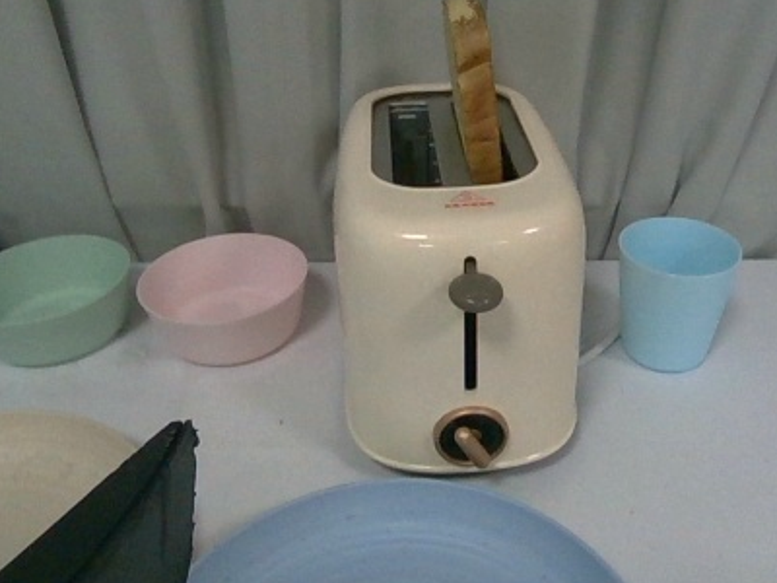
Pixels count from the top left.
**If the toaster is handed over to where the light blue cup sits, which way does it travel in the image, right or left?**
right

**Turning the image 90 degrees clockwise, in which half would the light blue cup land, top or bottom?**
bottom

